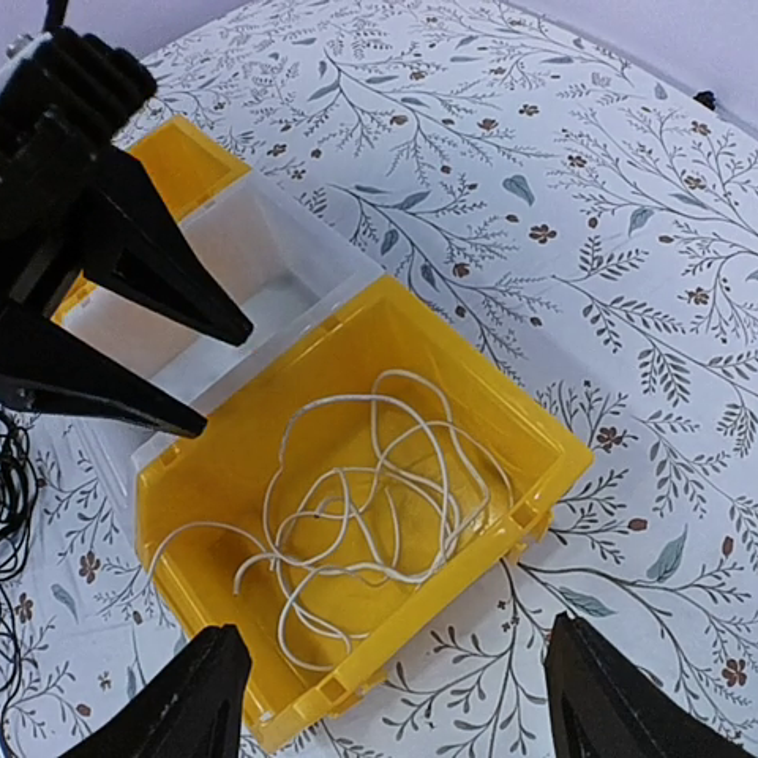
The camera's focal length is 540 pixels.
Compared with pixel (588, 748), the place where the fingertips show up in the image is higher.
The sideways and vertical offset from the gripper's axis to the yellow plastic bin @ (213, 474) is 77 mm left and 50 mm down.
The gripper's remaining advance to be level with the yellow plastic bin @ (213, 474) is 126 mm.
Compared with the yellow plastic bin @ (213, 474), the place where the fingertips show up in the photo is lower.
